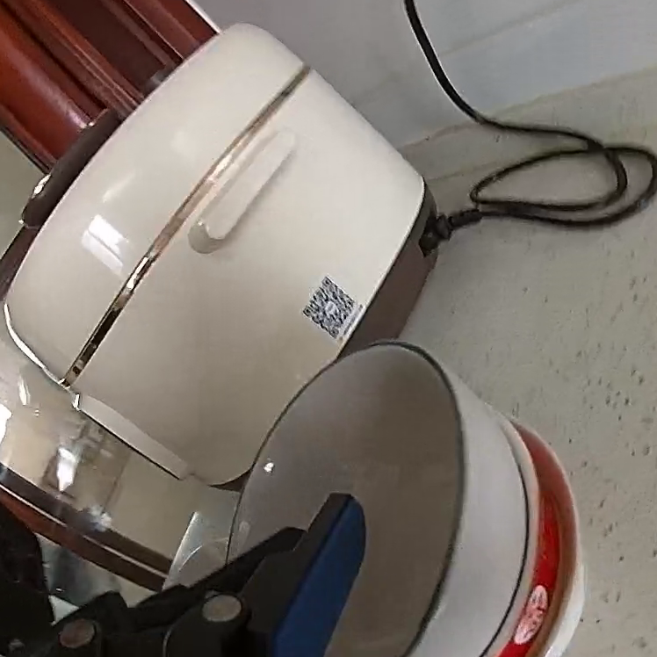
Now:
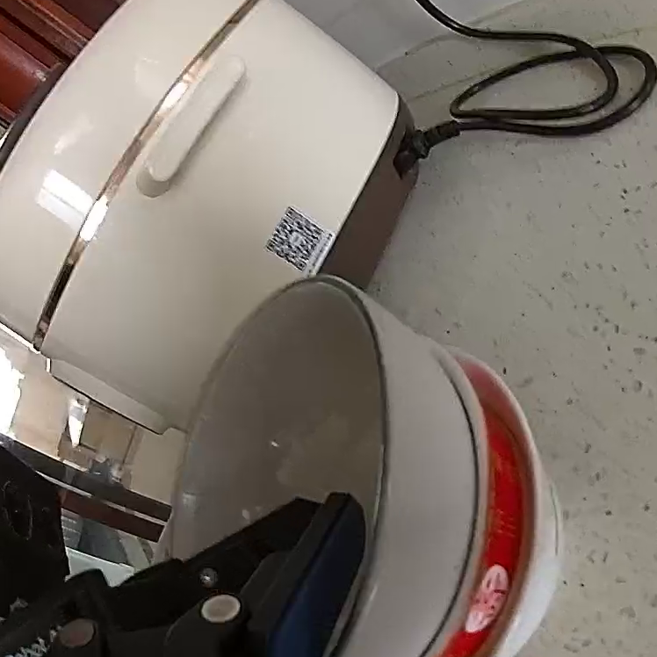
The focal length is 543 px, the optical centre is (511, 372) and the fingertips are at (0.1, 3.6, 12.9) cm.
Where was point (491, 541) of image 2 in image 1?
[537, 567]
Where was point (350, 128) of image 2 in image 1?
[382, 208]
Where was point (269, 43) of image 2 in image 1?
[314, 120]
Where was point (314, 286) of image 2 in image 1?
[388, 349]
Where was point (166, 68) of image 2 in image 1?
[217, 132]
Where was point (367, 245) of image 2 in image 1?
[392, 318]
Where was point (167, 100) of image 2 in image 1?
[220, 164]
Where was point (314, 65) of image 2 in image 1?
[352, 145]
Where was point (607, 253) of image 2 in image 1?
[617, 335]
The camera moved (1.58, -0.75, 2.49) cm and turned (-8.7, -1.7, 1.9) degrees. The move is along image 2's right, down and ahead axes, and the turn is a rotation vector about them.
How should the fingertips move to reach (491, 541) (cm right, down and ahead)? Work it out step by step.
Same point in image 1: (537, 567)
Lens distortion: small
Without the rotation = (537, 567) rotated by (8.7, 1.7, -1.9) degrees = (557, 477)
Disparity in x = 557 − 491 = 66 px
Pixels from centre = 557 − 511 = 46 px
Depth = (focal length × move right − pixels from centre × move ahead) / disparity = (543 × 1.58 − 46 × 2.49) / 66 = (857.94 − 114.54) / 66 = 743.4 / 66 = 11.3 cm
Right of the camera ≈ -0.4 cm
Down from the camera ≈ 3.7 cm
Offset = (right, down, depth) − fingertips = (-0.4, 3.7, 11.3) − (0.1, 3.6, 12.9) = (-0.5, 0.1, -1.6) cm
Is that point where the fingertips would close? yes
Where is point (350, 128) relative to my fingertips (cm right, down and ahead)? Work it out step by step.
Same point in image 1: (382, 208)
Lens distortion: too large to triangulate
Depth ≈ 26.3 cm
Right of the camera ≈ -8.7 cm
Down from the camera ≈ -13.1 cm
Offset = (right, down, depth) − fingertips = (-8.7, -13.1, 26.3) − (0.1, 3.6, 12.9) = (-8.8, -16.7, 13.4) cm
Is that point where the fingertips would close? no
